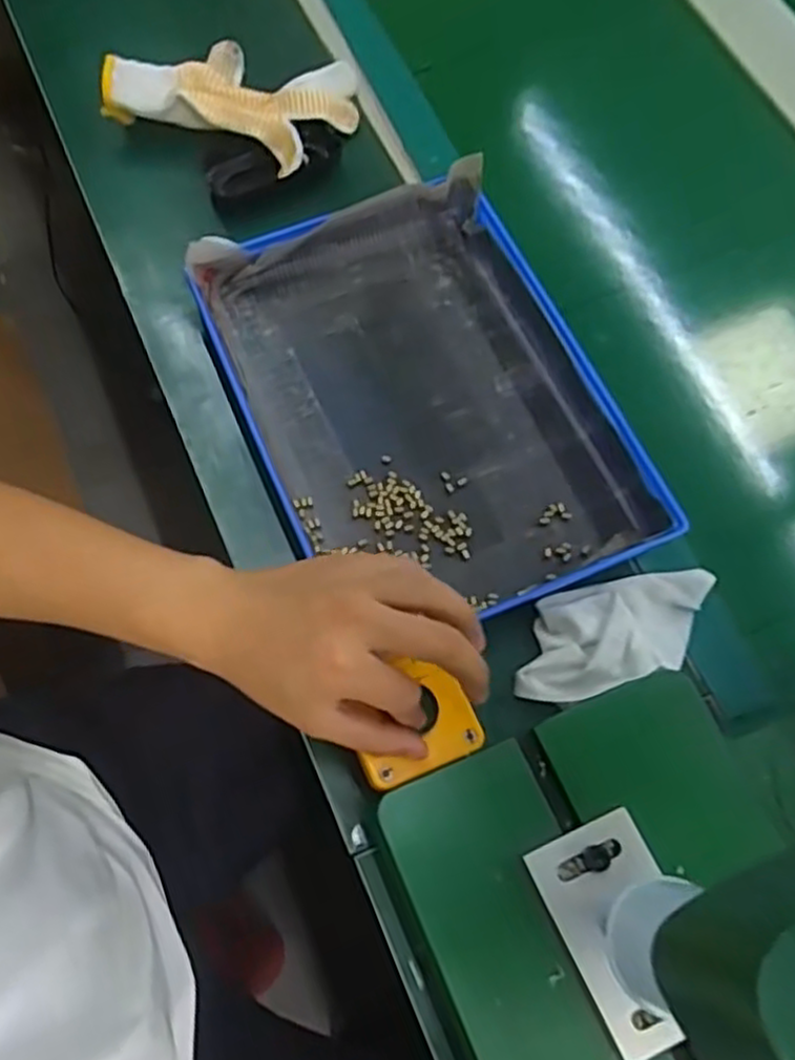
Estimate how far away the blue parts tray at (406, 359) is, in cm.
53.6
